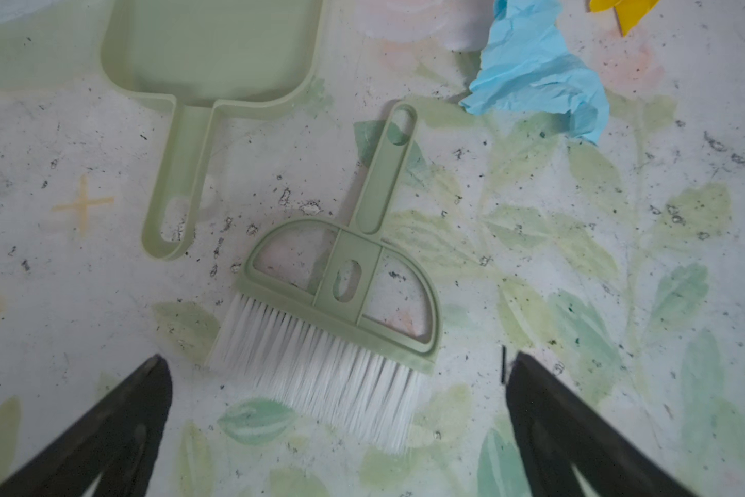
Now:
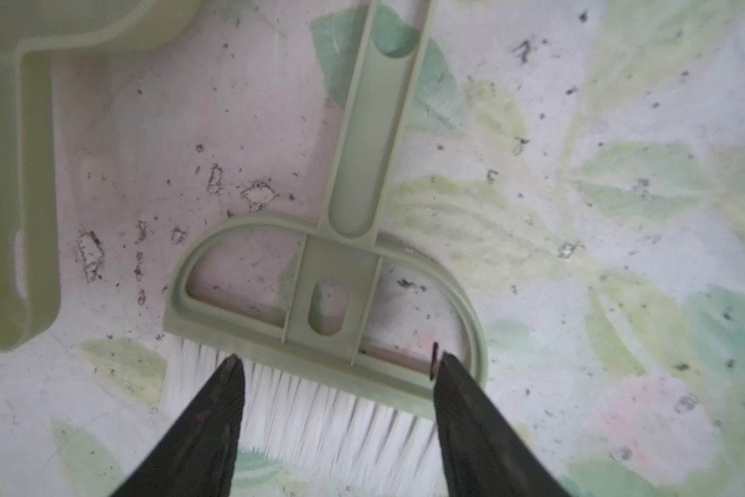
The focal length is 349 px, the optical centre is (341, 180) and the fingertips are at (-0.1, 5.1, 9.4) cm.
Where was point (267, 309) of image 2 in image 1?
[302, 285]
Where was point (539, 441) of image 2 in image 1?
[474, 398]
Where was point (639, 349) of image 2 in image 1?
[528, 329]
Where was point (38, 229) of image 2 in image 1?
[195, 196]
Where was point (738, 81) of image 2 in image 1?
[555, 182]
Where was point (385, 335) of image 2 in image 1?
[378, 310]
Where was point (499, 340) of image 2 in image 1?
[448, 318]
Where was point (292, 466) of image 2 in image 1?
[300, 418]
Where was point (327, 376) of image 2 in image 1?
[341, 329]
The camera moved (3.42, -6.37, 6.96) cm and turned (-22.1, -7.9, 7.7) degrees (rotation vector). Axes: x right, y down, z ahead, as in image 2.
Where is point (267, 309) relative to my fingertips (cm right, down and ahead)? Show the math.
Match in image 1: (302, 285)
Lens distortion: small
Without the rotation = (302, 285) rotated by (22.1, 7.9, -7.7) degrees = (356, 148)
Parallax in y = 148 - 309 = -161 px
Pixels from centre = 148 - 180 = -32 px
Depth = (focal length · move down - pixels from centre · move ahead) / parallax = (349 · (-6.37) - (-32) · 6.96) / (-161) = (-2223.13 - (-222.72)) / (-161) = -2000.41 / (-161) = 12.4 cm
Right of the camera ≈ -2.6 cm
Down from the camera ≈ 4.3 cm
From the fingertips = (right, down, depth) - fingertips = (-2.6, 4.3, 12.4) - (-0.1, 5.1, 9.4) = (-2.5, -0.8, 3.0) cm
Between the fingers? no
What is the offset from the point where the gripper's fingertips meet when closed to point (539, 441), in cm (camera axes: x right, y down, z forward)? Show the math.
Match in image 1: (474, 398)
Lens distortion: small
Without the rotation = (474, 398) rotated by (22.1, 7.9, -7.7) degrees = (528, 228)
Parallax in y = 228 - 441 = -213 px
Pixels from centre = 228 - 180 = 48 px
Depth = (focal length · move down - pixels from centre · move ahead) / parallax = (349 · (-6.37) - 48 · 6.96) / (-213) = (-2223.13 - 334.08) / (-213) = -2557.21 / (-213) = 12.0 cm
Right of the camera ≈ 6.9 cm
Down from the camera ≈ 8.4 cm
From the fingertips = (right, down, depth) - fingertips = (6.9, 8.4, 12.0) - (-0.1, 5.1, 9.4) = (7.0, 3.3, 2.6) cm
Between the fingers? no
